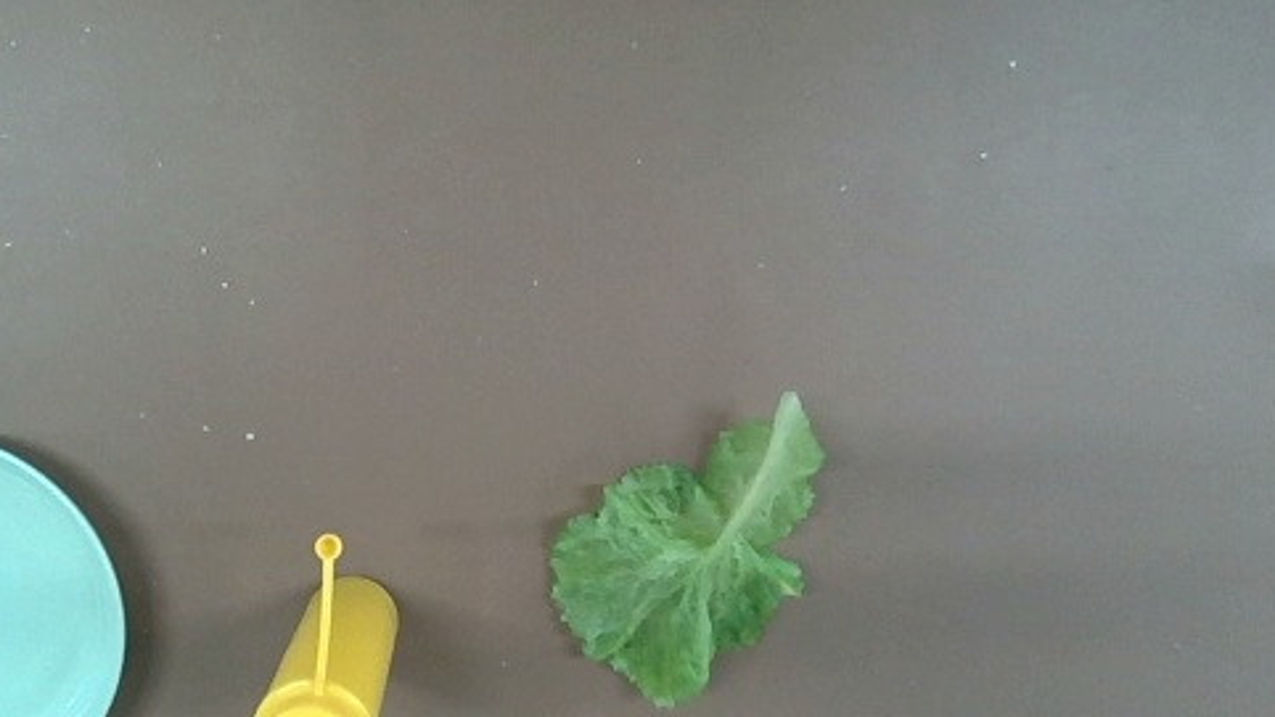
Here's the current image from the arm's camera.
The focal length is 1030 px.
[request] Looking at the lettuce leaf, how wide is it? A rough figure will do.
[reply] About 108 millimeters across.
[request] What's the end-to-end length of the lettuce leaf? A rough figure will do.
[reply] Roughly 160 millimeters at its longest.
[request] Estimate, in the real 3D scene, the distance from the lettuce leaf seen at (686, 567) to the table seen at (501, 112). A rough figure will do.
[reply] Roughly 245 millimeters in a straight line.
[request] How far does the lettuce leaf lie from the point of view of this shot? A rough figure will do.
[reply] 519 millimeters, roughly.
